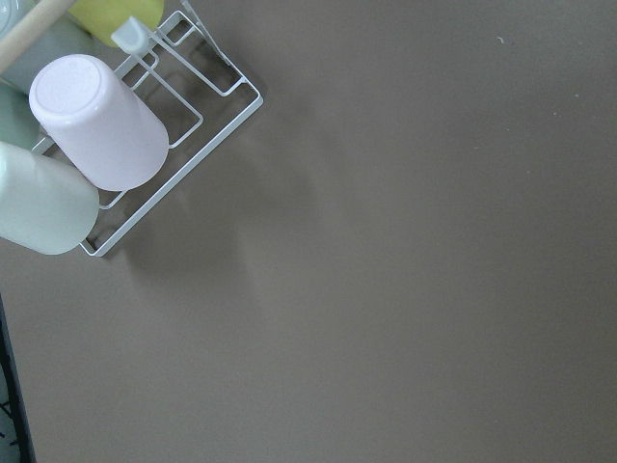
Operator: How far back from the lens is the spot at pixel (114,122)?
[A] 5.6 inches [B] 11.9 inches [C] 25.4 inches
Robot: [B] 11.9 inches
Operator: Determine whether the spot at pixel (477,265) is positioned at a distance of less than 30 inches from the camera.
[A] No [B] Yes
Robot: [B] Yes
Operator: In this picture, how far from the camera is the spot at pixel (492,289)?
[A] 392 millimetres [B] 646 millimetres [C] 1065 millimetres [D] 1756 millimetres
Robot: [A] 392 millimetres
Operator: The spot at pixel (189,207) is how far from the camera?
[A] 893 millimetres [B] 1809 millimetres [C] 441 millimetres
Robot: [C] 441 millimetres
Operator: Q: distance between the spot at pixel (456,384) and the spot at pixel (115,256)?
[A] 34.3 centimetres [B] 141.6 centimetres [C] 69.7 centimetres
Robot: [A] 34.3 centimetres
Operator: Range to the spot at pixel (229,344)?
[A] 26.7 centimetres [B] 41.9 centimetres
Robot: [B] 41.9 centimetres
